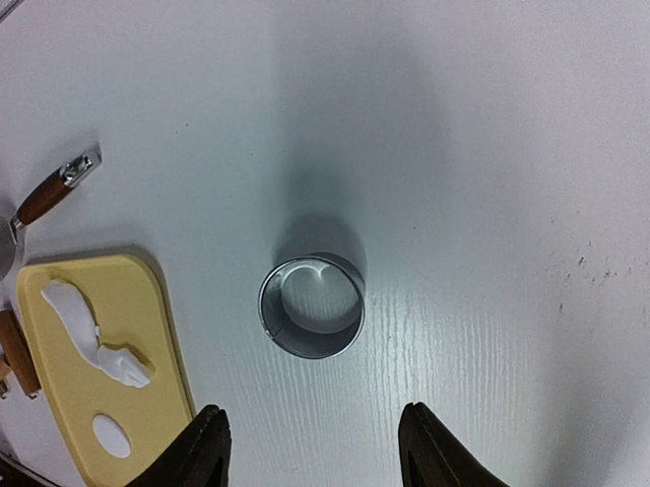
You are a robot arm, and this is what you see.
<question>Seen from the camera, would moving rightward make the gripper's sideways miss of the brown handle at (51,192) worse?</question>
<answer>Yes.</answer>
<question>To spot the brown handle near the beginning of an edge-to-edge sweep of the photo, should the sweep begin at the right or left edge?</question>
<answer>Left.</answer>
